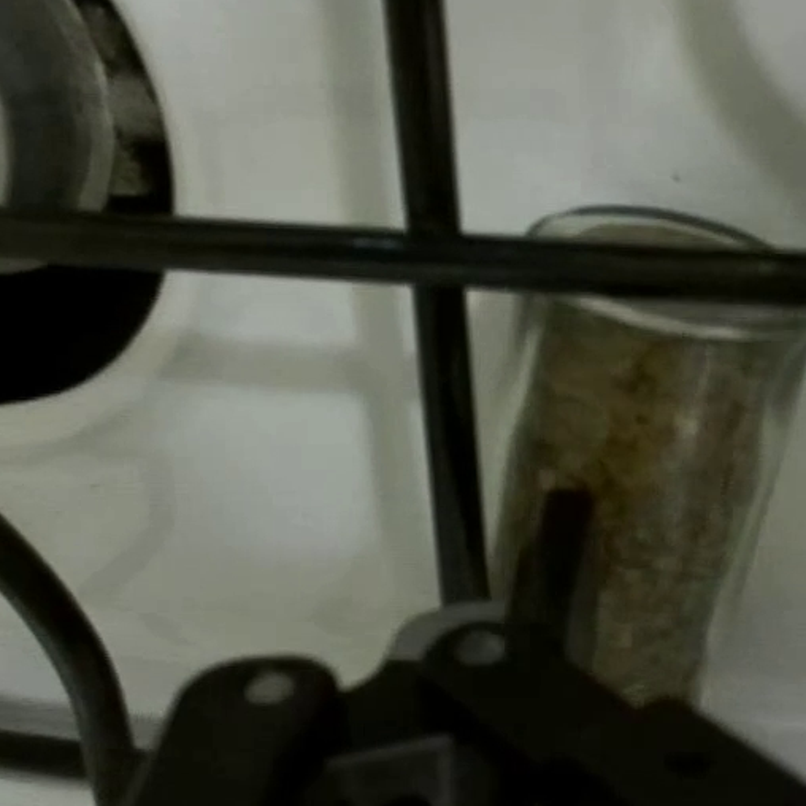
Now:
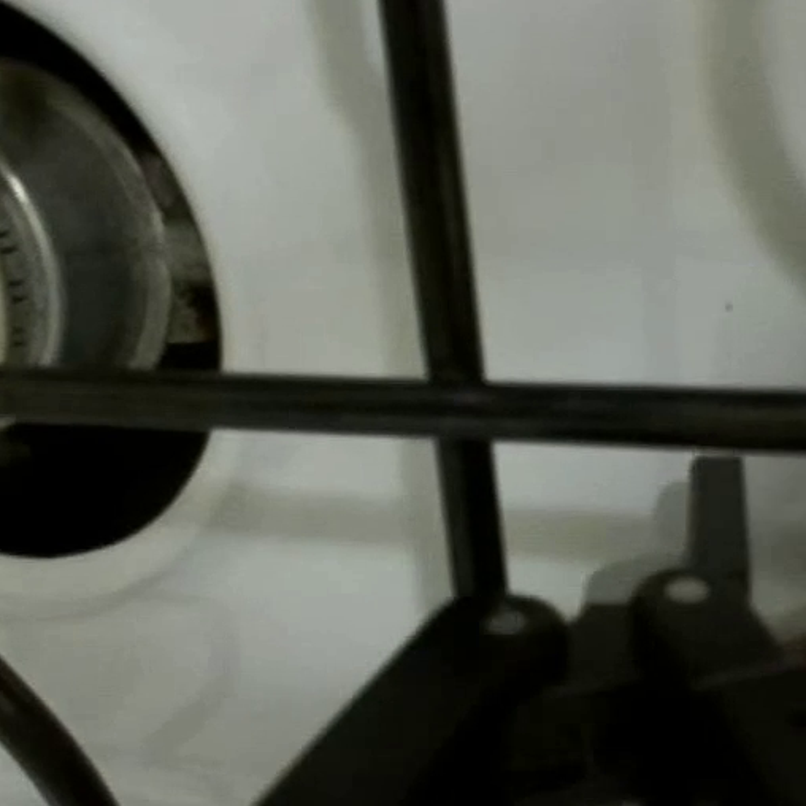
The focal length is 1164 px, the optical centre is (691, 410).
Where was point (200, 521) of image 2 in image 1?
[151, 370]
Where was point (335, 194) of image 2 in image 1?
[293, 49]
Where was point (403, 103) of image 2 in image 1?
out of view
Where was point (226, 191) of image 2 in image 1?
[180, 40]
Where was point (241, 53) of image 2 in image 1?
out of view
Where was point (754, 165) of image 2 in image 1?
[707, 41]
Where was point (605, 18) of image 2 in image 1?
out of view
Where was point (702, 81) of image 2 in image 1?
out of view
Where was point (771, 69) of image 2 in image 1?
out of view
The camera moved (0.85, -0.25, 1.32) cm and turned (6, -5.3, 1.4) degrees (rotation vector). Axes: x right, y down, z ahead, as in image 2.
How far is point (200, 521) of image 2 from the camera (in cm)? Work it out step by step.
Same point in image 1: (151, 370)
Lens distortion: small
With the camera's turn undone = (151, 370) rotated by (-6, 5.3, -1.4) degrees = (276, 503)
Parallax in x = 276 - 200 = 76 px
Pixels from centre = 276 - 691 = -415 px
Depth = (focal length * move right - pixels from centre * move ahead) / parallax = (1164 * 0.85 - (-415) * 1.32) / 76 = (989.4 - (-547.8)) / 76 = 1537.2 / 76 = 20.2 cm
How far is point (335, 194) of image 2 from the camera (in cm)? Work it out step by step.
Same point in image 1: (293, 49)
Lens distortion: small
With the camera's turn undone = (293, 49) rotated by (-6, 5.3, -1.4) degrees = (412, 195)
Parallax in x = 412 - 335 = 77 px
Pixels from centre = 412 - 691 = -279 px
Depth = (focal length * move right - pixels from centre * move ahead) / parallax = (1164 * 0.85 - (-279) * 1.32) / 77 = (989.4 - (-368.28)) / 77 = 1357.68 / 77 = 17.6 cm
